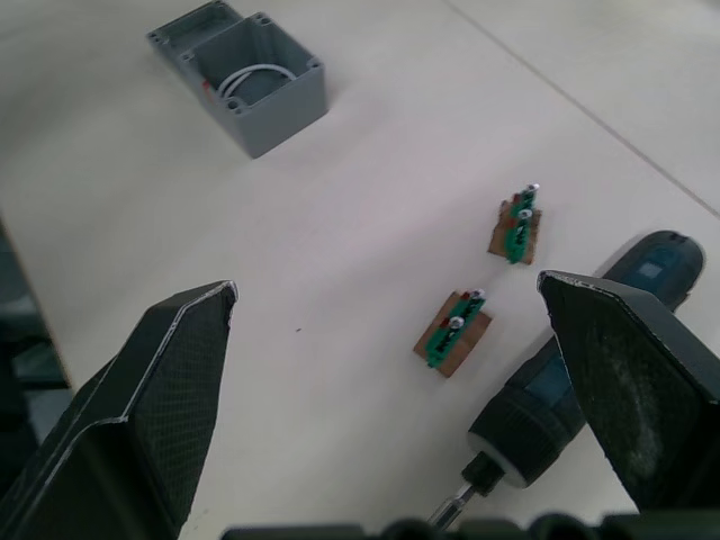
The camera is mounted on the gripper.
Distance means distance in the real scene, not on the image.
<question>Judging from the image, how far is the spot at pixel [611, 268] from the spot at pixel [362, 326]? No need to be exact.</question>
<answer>Around 15 centimetres.</answer>
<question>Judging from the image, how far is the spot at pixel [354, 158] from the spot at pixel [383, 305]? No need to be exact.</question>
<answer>Around 11 centimetres.</answer>
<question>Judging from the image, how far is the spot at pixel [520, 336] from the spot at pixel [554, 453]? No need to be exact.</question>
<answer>Around 7 centimetres.</answer>
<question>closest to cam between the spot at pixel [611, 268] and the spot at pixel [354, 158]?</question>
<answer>The spot at pixel [611, 268].</answer>
